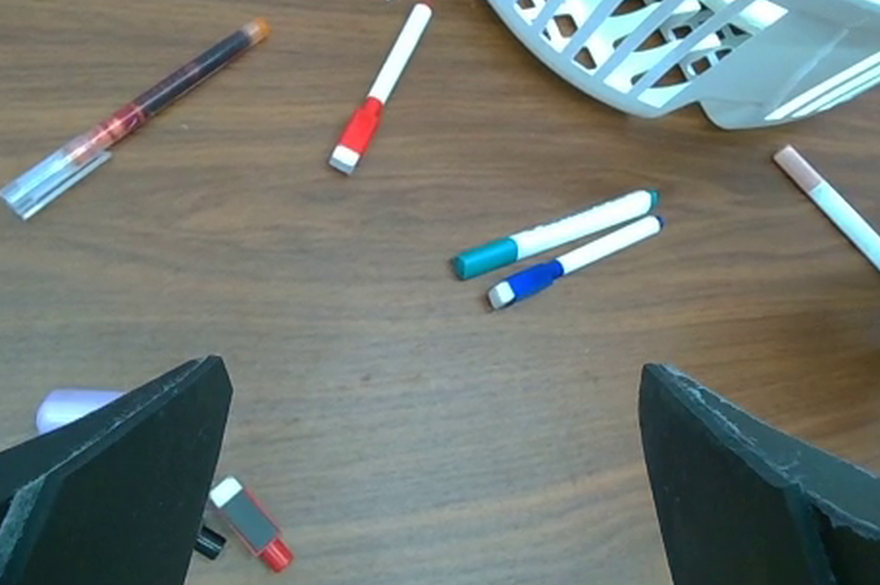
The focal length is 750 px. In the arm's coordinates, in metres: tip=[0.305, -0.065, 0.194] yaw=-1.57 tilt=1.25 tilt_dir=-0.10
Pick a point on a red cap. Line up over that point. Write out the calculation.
Red cap: at (274, 555)
Going straight down, the gripper lands at: (309, 473)
Gap right in the picture ~ -0.012 m
Gap up in the picture ~ -0.032 m
Picture right, in the arm's axes = (cos(yaw), sin(yaw)) = (cos(-1.57), sin(-1.57)) = (0.001, -1.000)
Picture up, in the arm's axes = (-sin(yaw), cos(yaw)) = (1.000, 0.001)
Move = gap right * picture right + gap up * picture up = -0.012 * (0.001, -1.000) + (-0.032) * (1.000, 0.001) = (-0.032, 0.012) m
Target = tip + move = (0.305, -0.065) + (-0.032, 0.012) = (0.273, -0.053) m
Distance to move = sqrt((-0.032)**2 + 0.012**2) = 0.034 m
Already lined up (within 0.02 m)? 0.034 >= 0.02, so no
